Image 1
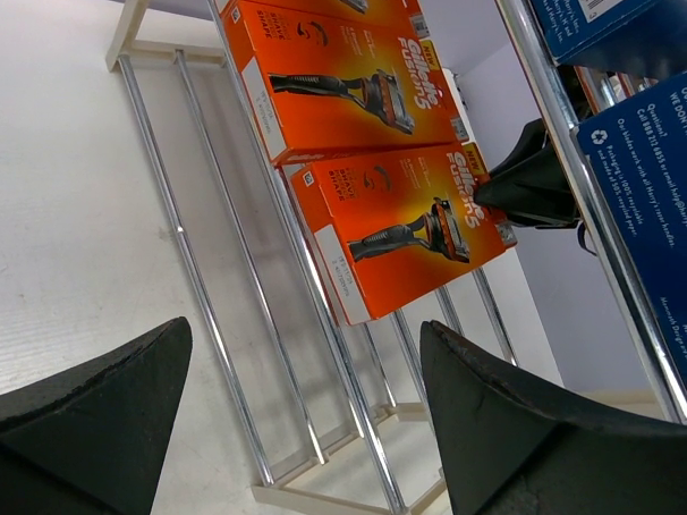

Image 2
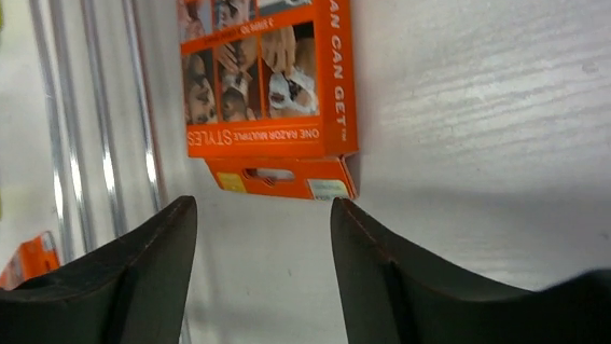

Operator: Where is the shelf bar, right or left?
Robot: left
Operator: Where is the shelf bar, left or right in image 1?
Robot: left
